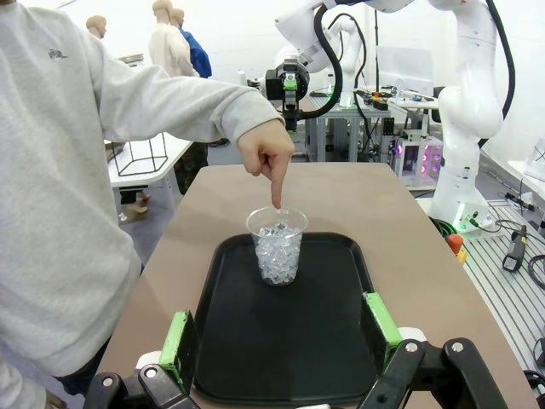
Operator: Depth to point <387, 38>, please.
Options: 239.1 centimetres | 348.7 centimetres
Robot: 348.7 centimetres
Operator: So is point <308, 190> further from the camera than 130 centimetres, would you say?
Options: Yes | No
Robot: No
Operator: Taking depth into account, what's the distance between point <139, 144> and point <388, 162>?
Options: 143.7 centimetres | 320.2 centimetres | 214.5 centimetres
Robot: 214.5 centimetres
Operator: What depth would a depth sensor at the camera report for point <136, 45>?
Options: 567.7 centimetres | 978.9 centimetres | 329.2 centimetres | 1688.1 centimetres
Robot: 329.2 centimetres
Operator: need distance point <308, 190> to point <50, 342>
Options: 65.1 centimetres | 40.8 centimetres
Robot: 65.1 centimetres
Operator: Distance of point <444, 329> from the lens?
Options: 39.4 centimetres | 18.4 centimetres
Robot: 39.4 centimetres
